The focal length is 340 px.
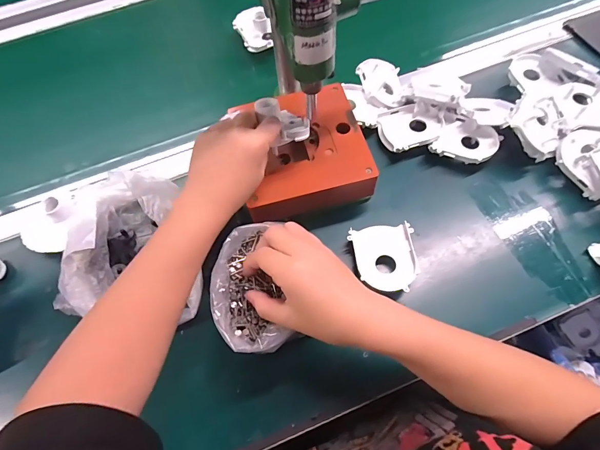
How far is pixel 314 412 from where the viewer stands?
341 millimetres

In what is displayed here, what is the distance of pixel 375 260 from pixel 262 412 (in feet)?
0.652

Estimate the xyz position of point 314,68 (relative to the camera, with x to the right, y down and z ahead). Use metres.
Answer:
(0.013, -0.142, 0.310)

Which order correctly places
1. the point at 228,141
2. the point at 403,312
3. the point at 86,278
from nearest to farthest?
the point at 403,312 → the point at 228,141 → the point at 86,278

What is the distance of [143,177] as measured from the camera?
420mm

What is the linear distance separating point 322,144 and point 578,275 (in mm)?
327

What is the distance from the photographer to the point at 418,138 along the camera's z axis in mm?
452

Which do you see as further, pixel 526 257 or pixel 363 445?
pixel 526 257

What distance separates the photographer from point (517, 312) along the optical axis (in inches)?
14.77

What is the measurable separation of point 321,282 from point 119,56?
1.836 m

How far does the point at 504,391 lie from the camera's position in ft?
0.885

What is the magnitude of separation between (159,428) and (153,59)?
1.757m

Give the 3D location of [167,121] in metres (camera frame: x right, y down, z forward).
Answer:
(-0.677, -0.530, 1.749)

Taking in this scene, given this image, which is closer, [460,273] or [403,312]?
[403,312]

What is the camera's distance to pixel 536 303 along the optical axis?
373 millimetres

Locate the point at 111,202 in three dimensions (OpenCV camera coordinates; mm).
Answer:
(-240, -28, 433)

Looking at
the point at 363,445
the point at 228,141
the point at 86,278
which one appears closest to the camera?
the point at 228,141

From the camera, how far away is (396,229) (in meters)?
0.404

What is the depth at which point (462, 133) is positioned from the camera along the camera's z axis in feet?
1.503

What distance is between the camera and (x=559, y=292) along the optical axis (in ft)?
1.239

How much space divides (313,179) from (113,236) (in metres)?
0.266

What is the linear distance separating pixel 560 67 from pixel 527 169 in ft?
0.526
